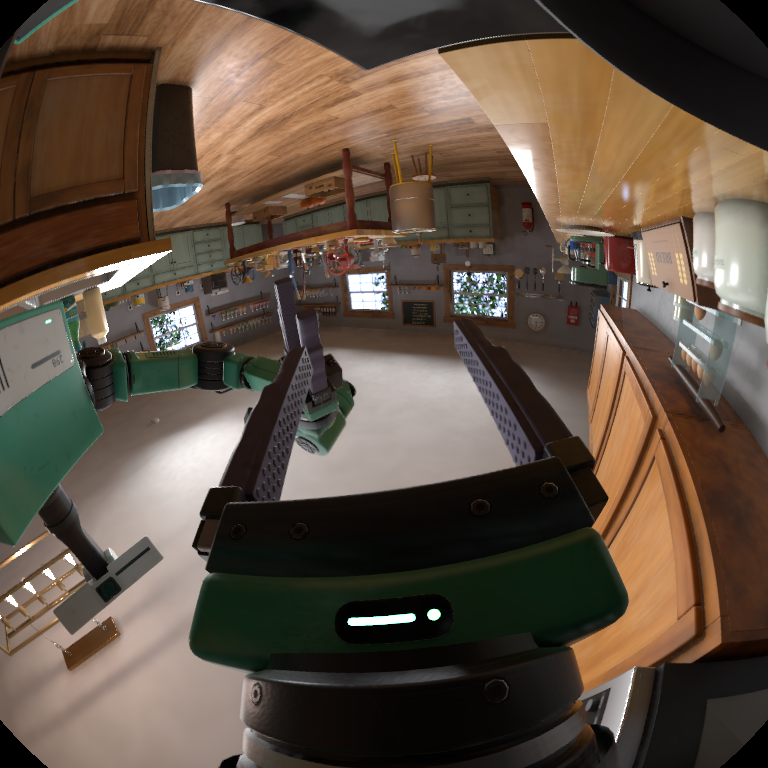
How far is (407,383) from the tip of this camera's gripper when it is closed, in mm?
3292

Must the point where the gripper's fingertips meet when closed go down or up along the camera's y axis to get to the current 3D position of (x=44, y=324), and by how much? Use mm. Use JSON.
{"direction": "up", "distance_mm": 55}

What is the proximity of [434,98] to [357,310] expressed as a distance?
4.880 metres

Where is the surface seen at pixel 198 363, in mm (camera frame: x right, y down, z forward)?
(-353, -39, 512)

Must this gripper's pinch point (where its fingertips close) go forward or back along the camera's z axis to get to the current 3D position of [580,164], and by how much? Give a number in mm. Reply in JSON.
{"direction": "forward", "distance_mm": 117}

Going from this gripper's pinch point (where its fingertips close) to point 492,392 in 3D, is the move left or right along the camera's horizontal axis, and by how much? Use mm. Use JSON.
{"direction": "right", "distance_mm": 42}

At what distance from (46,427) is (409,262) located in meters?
5.327

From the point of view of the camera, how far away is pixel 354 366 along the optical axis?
4094 millimetres

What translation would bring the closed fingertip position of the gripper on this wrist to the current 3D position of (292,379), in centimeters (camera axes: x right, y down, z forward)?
(-4.0, 1.9, -3.2)

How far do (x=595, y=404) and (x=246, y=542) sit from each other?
2155mm

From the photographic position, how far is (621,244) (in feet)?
3.517

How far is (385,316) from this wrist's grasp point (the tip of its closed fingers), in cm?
565.5

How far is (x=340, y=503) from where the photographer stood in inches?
2.43

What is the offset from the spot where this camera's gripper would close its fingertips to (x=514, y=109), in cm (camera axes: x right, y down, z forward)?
(11.4, -21.7, 0.6)

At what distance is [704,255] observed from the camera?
1.057ft

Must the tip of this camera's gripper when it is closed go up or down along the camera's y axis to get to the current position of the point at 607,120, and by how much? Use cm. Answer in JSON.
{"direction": "up", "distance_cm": 21.2}

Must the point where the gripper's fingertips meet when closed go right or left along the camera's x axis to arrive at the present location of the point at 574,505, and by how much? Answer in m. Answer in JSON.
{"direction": "right", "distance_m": 0.039}

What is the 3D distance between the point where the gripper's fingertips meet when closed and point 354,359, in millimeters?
4224

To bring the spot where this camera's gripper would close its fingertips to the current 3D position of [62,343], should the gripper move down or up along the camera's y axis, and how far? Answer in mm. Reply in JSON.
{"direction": "up", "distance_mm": 34}

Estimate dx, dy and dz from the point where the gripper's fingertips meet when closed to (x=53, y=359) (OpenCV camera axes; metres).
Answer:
(-0.425, -0.011, 0.063)
